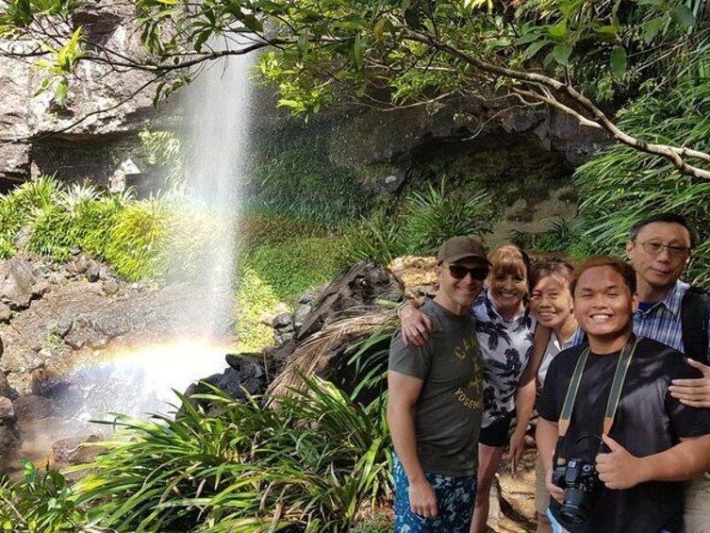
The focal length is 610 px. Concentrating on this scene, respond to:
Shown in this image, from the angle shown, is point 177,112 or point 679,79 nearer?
point 679,79

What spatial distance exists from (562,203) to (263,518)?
8.36m

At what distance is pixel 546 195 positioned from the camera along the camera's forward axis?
10382mm

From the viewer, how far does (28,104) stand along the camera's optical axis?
1241 cm

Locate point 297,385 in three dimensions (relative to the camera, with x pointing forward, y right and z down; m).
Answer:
(4.48, -0.42, 0.87)

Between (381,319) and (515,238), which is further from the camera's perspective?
(515,238)

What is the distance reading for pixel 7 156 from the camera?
12812 mm

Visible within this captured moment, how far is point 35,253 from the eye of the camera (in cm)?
1205

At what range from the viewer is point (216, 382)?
620 centimetres

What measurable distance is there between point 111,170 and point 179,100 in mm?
2188

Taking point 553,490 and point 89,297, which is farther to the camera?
point 89,297

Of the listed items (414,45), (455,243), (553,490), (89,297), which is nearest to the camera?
(553,490)

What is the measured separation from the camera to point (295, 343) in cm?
616

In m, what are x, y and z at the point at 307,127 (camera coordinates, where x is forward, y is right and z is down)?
(12.68, -0.97, -2.87)

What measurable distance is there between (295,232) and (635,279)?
1085 cm

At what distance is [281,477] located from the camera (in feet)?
10.8

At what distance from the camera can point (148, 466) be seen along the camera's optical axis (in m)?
3.66

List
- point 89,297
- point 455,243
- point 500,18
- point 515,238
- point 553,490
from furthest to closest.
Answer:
point 89,297
point 515,238
point 500,18
point 455,243
point 553,490

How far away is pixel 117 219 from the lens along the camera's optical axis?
12.3 meters

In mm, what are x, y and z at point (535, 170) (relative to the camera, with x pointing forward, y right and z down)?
(10525, 3115, -1662)

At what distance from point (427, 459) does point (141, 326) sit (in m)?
9.18

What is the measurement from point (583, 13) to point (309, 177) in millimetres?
10389

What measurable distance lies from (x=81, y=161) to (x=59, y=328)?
476 cm
